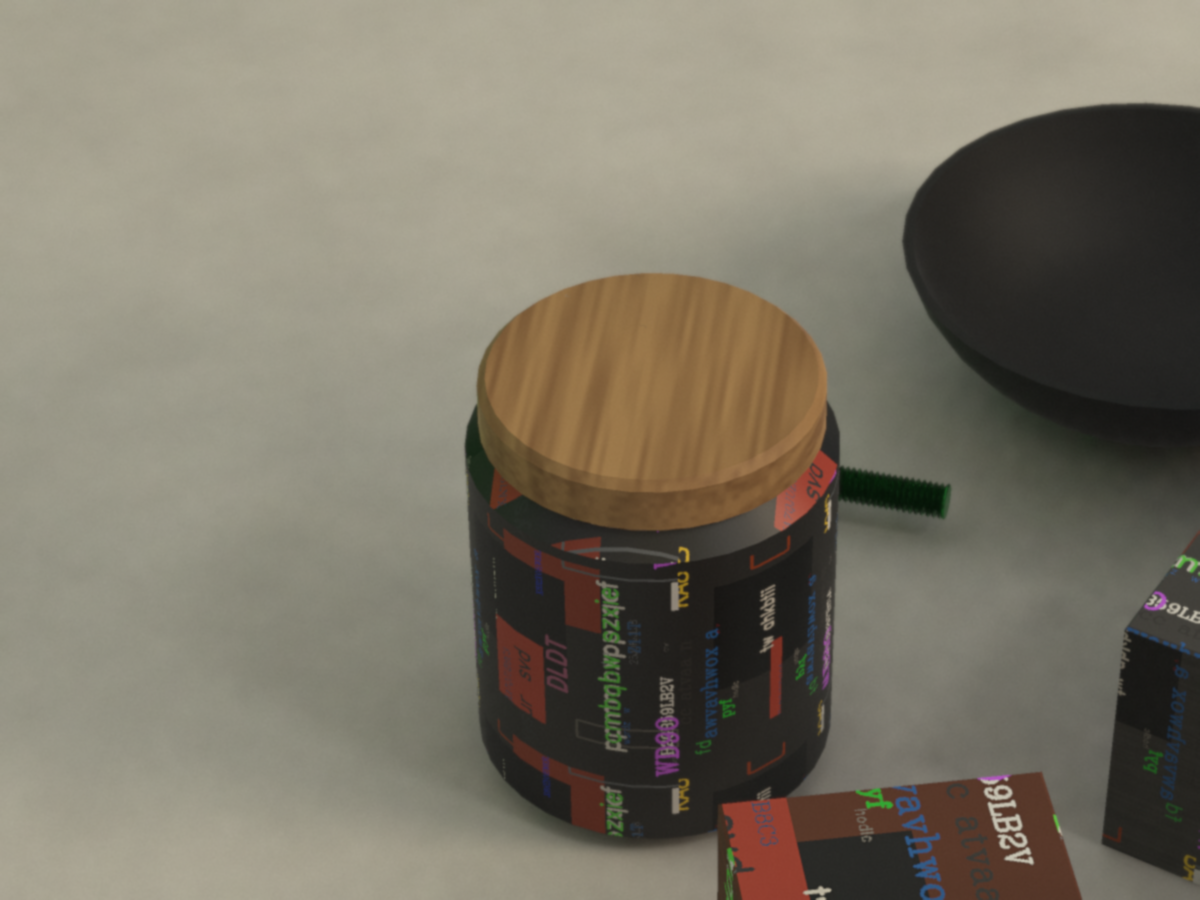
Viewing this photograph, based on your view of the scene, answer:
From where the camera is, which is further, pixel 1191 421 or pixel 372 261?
pixel 372 261

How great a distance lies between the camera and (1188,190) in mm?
1003

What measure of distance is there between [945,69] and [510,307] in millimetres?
183

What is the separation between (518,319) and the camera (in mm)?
808

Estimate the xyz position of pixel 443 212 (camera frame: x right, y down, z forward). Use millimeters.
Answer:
(-47, -72, 1037)

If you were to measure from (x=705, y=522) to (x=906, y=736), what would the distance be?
0.119 m

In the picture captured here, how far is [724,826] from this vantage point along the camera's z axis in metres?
0.744

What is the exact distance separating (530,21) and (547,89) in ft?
0.133

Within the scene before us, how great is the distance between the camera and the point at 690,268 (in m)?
1.013

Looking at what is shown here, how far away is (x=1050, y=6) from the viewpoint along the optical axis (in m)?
1.120

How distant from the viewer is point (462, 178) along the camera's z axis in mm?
1051

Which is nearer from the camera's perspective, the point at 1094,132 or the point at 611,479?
the point at 611,479

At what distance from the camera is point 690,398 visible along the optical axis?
784 millimetres

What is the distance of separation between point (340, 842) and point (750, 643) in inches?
4.63

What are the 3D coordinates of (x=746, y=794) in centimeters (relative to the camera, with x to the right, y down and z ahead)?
(3.5, 8.3, 82.5)

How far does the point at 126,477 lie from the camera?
0.943 meters
